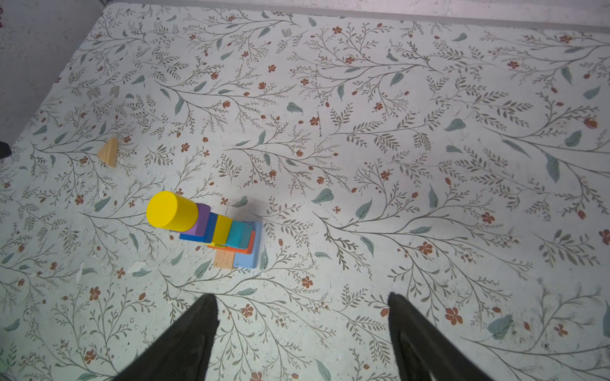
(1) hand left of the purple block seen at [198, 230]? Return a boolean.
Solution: False
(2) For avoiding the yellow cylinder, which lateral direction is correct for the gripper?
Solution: Right.
